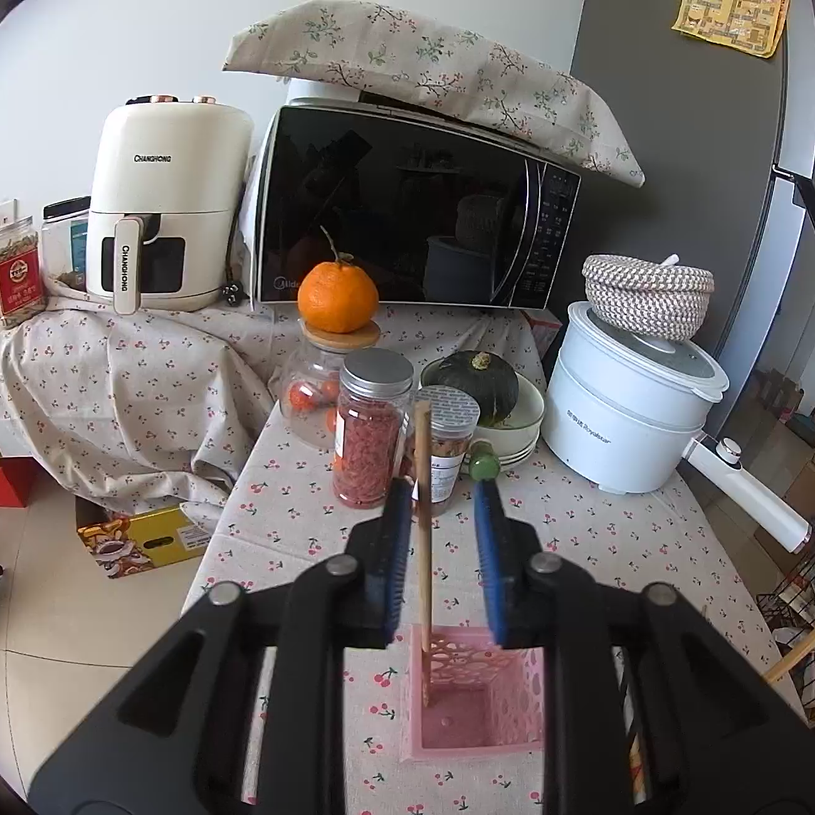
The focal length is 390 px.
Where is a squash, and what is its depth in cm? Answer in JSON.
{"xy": [481, 375], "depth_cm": 41.7}
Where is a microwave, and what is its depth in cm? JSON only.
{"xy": [450, 210], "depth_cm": 46.3}
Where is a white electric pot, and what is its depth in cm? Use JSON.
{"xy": [627, 400], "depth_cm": 38.1}
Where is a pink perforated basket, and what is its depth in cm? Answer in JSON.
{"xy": [484, 706], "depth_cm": 20.9}
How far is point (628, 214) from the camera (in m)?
0.621
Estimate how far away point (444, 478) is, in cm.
33.9
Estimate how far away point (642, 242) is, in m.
0.605
